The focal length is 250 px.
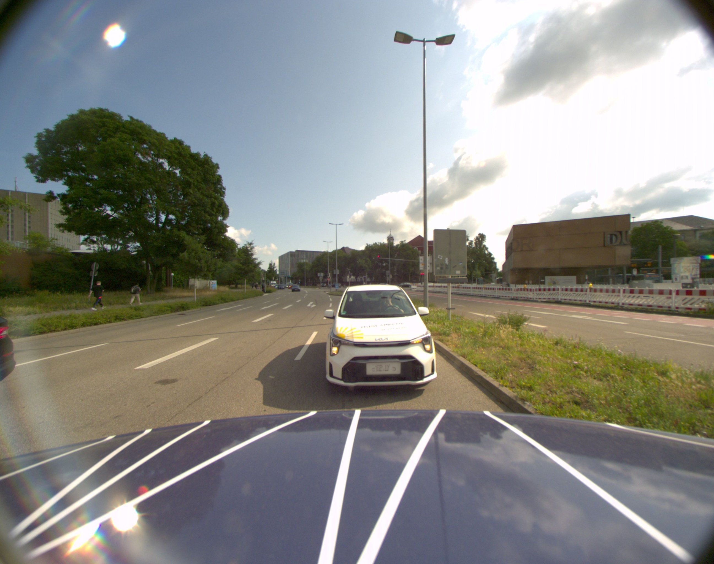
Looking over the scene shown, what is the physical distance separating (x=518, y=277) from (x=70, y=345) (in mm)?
36009

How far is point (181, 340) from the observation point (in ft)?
26.4

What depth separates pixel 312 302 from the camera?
22150 mm

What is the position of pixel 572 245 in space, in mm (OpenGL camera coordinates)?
(21184, 3911, -24841)

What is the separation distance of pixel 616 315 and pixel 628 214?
18689mm

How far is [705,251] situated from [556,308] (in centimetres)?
10257

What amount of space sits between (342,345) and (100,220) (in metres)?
33.9

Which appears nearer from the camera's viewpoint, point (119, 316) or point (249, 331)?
point (249, 331)

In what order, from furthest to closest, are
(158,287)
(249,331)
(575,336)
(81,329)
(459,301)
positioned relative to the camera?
(158,287) > (459,301) > (81,329) > (249,331) > (575,336)

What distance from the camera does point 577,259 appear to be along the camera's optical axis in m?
24.7

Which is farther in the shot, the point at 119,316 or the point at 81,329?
the point at 119,316

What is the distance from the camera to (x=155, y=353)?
6.58 meters

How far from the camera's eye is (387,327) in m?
3.81

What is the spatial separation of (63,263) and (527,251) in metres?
48.8

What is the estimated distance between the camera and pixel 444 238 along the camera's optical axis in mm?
8577

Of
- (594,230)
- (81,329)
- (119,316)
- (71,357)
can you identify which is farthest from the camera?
(594,230)

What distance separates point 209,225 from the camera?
2712cm

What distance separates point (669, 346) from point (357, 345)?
848cm

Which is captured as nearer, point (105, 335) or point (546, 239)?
point (105, 335)

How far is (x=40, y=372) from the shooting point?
533cm

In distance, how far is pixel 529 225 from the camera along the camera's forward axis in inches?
1040

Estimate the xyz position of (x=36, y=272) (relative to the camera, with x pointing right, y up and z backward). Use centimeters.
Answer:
(-3178, 120, -2473)

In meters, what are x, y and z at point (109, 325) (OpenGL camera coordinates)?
(-10.99, -1.81, -11.08)
